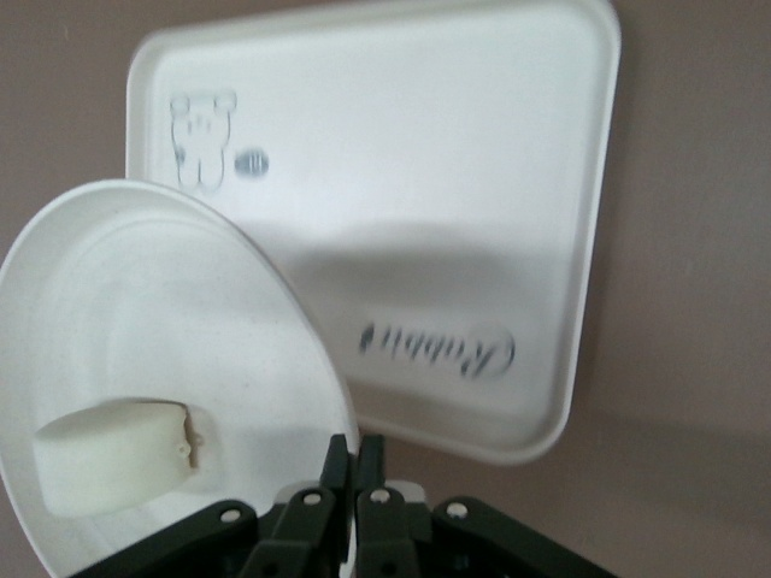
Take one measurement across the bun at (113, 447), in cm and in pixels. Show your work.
Physical size ≈ 4.5 cm
Opposite edges: (104, 403), (126, 508)
Size in pixels = √((126 − 104)² + (508 − 403)²) = 107 px
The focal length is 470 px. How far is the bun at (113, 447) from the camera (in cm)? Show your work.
Depth = focal length × physical size ÷ size in pixels = 470 × 4.5 ÷ 107 = 19.8 cm
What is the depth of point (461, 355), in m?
0.233
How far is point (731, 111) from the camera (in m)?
0.184
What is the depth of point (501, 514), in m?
0.108
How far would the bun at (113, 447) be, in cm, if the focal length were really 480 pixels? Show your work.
Depth = focal length × physical size ÷ size in pixels = 480 × 4.5 ÷ 107 = 20.2 cm
